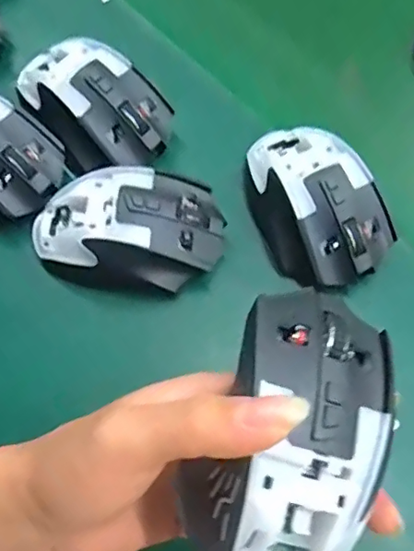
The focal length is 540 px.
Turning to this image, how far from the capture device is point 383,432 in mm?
186

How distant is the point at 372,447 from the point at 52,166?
275 millimetres

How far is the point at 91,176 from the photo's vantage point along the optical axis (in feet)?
1.135

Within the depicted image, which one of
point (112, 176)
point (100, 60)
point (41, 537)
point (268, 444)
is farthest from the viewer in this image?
point (100, 60)

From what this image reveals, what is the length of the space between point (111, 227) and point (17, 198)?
0.077 m

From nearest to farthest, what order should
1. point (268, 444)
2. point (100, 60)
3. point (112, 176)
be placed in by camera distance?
point (268, 444)
point (112, 176)
point (100, 60)

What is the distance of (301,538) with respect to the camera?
17.7cm

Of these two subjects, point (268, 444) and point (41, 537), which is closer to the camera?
point (268, 444)

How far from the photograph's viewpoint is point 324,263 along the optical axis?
13.35 inches

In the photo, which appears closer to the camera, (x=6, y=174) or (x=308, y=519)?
(x=308, y=519)

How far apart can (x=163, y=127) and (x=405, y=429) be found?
25.4 centimetres

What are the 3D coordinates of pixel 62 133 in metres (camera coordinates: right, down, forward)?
(-0.097, -0.091, 0.390)

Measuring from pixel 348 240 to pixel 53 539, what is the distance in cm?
23.2

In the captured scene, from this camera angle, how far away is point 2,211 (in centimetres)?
36.5

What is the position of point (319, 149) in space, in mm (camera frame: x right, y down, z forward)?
(69, -74, 354)

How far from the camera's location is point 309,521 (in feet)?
0.583

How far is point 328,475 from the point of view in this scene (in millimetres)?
177

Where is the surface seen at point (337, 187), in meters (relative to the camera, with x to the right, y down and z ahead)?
(0.077, -0.049, 0.335)

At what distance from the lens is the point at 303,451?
0.568 feet

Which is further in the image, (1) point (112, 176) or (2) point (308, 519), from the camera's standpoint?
(1) point (112, 176)

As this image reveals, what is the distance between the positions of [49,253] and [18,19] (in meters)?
0.229

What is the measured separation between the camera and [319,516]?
0.584ft
